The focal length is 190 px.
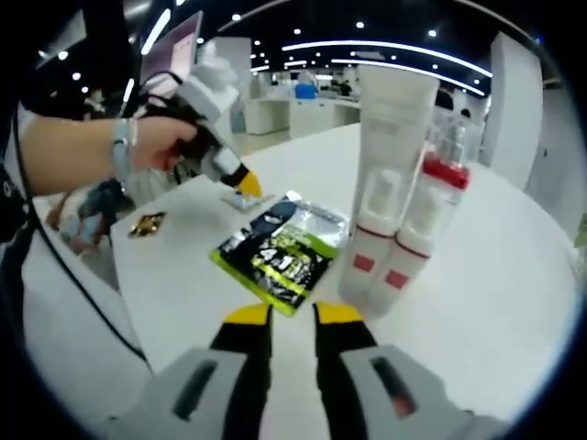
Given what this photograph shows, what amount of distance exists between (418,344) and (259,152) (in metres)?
0.517

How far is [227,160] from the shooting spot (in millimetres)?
211

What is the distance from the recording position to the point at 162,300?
0.160 meters

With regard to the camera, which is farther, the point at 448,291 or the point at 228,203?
the point at 228,203

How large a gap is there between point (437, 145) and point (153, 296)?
29.8 centimetres

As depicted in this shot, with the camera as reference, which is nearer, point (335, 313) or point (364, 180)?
point (335, 313)

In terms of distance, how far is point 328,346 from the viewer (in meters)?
0.069

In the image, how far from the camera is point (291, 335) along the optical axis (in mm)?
145

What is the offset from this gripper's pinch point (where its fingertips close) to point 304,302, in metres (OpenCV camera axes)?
(-0.002, 0.026, 0.043)

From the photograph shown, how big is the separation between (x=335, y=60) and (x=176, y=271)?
19.918ft

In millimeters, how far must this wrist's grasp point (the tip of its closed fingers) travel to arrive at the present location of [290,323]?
50

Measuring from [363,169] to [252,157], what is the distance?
0.380 m

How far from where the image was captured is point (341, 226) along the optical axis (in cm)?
25.5

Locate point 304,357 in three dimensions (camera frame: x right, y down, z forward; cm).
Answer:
(0.9, 11.6, 12.8)

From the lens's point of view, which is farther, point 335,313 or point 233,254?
point 233,254

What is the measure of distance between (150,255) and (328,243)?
9.52 inches

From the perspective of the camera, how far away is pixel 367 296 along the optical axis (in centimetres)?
15.0

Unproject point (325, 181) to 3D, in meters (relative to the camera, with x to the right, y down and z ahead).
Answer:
(0.059, -0.069, 0.356)

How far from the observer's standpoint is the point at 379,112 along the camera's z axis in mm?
112

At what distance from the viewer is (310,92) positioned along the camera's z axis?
2424mm

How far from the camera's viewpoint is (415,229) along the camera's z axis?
0.098m

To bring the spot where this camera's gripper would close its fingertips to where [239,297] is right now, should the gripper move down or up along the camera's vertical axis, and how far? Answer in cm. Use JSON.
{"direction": "down", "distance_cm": 2.3}

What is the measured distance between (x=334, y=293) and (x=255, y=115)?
348.3cm

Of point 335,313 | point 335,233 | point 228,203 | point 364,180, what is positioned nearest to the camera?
point 335,313

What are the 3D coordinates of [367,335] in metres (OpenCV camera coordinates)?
(0.035, 0.056, 0.073)

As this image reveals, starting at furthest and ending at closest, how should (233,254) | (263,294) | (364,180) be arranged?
(233,254), (263,294), (364,180)

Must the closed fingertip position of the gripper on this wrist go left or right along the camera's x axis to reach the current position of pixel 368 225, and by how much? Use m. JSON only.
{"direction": "right", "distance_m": 0.036}
